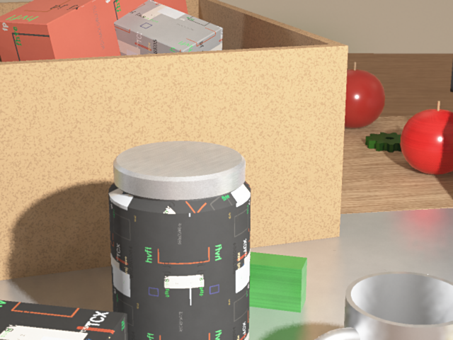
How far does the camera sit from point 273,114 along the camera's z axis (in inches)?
28.15

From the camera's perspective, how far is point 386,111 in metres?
3.923

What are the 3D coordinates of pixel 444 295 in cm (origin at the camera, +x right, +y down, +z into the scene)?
(12.2, 7.0, 48.6)

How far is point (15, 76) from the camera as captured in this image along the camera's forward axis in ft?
2.096

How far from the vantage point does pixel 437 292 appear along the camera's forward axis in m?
0.489

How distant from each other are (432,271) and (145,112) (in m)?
0.264

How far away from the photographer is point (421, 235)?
77.4 cm

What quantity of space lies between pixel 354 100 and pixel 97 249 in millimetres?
495

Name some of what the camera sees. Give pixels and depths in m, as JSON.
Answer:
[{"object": "jar", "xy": [181, 241], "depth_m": 0.497}, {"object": "block", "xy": [277, 282], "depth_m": 0.627}]

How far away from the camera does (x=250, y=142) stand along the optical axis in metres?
0.715

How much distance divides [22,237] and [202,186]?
23.7cm

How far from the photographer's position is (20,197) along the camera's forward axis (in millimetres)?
666

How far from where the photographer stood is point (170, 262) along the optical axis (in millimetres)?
501

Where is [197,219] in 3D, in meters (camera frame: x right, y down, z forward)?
(-0.016, 0.029, 0.495)

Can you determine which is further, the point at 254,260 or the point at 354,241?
the point at 354,241

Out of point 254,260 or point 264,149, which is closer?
point 254,260

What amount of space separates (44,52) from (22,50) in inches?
1.02

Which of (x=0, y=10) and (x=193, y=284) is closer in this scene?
(x=193, y=284)
